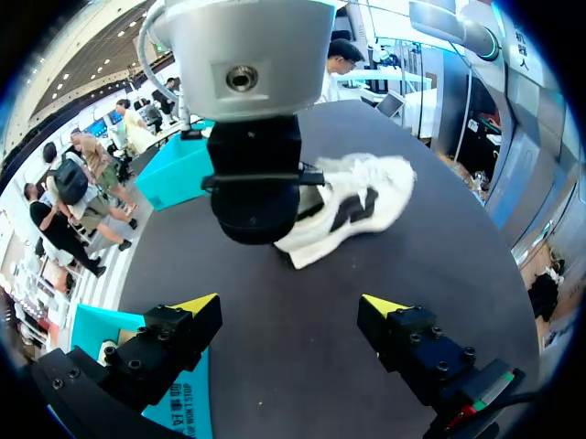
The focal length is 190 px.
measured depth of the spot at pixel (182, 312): 71 mm
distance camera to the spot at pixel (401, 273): 275 mm
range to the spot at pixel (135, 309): 321 mm
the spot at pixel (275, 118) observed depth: 117 mm
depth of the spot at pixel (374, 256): 306 mm
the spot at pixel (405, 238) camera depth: 313 mm
